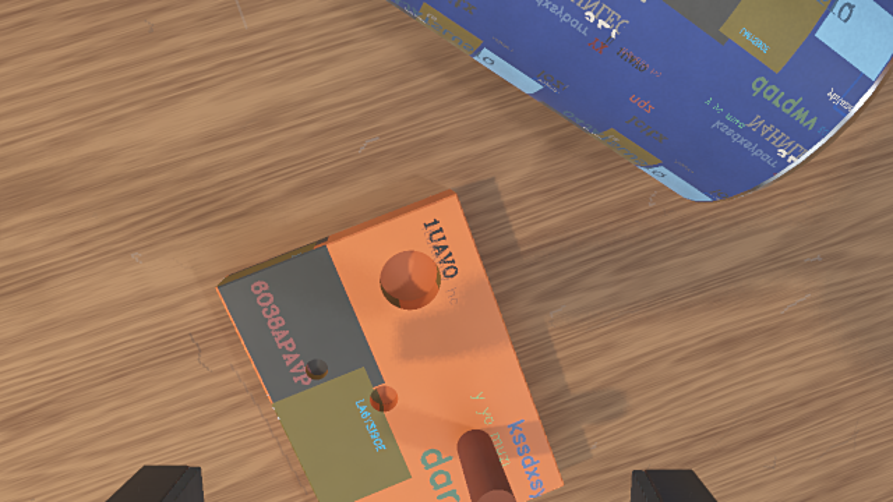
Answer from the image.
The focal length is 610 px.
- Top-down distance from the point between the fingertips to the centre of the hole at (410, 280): 1.1 inches
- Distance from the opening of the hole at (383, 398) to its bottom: 0.2 inches
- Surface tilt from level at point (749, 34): 14°
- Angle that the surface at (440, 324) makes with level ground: 0°
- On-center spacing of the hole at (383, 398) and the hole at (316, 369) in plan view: 0.9 inches
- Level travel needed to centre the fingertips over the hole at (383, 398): 0.4 inches
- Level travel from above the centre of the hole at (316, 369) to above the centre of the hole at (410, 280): 1.5 inches
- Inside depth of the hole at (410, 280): 0.4 inches
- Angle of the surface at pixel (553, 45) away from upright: 37°
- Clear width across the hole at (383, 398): 0.3 inches
